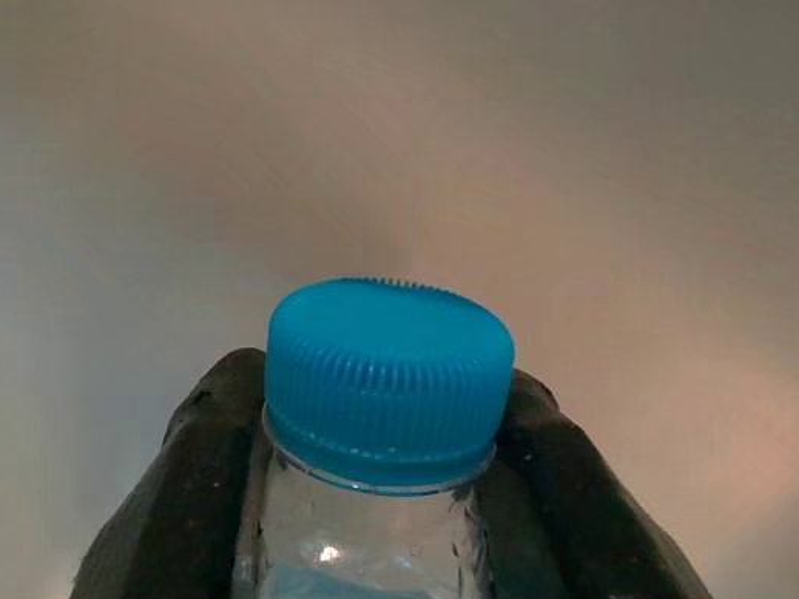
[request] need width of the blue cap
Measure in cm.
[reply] 2.8 cm
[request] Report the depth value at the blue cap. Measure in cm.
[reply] 6.5 cm
